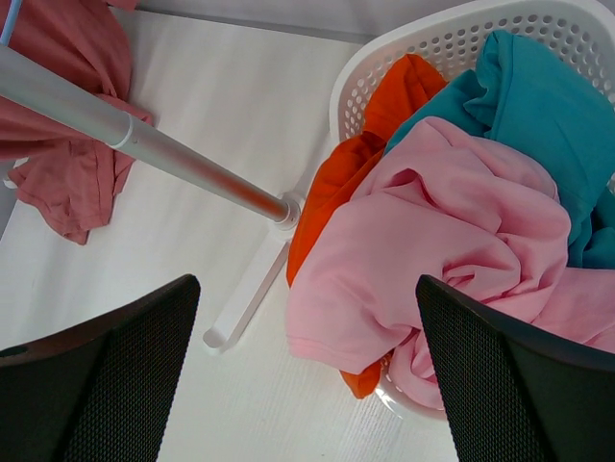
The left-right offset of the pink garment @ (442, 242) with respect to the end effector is 86 millimetres right.
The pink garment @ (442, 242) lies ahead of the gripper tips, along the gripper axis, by 68 millimetres.
